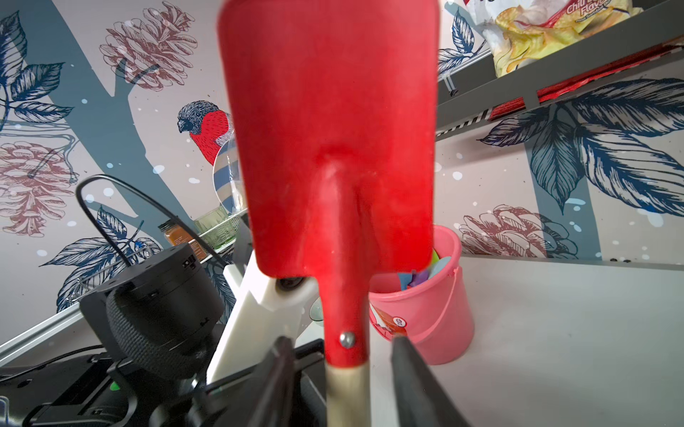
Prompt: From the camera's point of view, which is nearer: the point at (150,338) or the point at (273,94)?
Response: point at (273,94)

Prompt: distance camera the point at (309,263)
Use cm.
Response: 8.9

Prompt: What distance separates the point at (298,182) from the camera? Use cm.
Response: 8.5

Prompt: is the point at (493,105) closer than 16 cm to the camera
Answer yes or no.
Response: No.

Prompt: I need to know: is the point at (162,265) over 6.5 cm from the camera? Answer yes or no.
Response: Yes.

